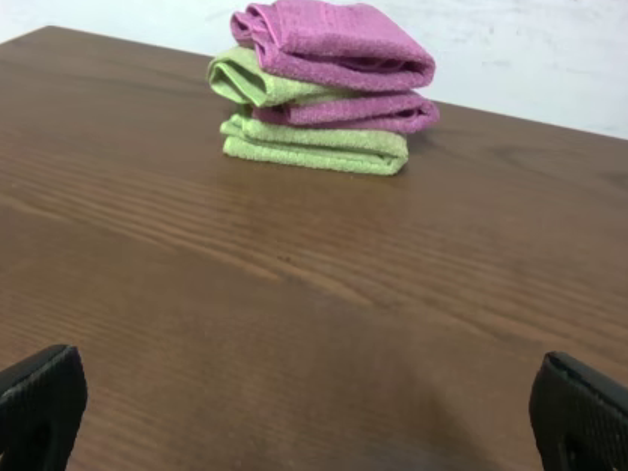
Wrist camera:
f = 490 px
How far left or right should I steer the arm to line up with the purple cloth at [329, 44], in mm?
18 millimetres to the right
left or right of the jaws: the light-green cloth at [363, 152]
right
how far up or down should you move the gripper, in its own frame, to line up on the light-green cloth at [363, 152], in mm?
78 millimetres down
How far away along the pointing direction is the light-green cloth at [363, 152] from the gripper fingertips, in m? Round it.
0.33 metres
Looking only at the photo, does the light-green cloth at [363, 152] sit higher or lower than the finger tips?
higher
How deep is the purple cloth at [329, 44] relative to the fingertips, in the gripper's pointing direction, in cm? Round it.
31 centimetres
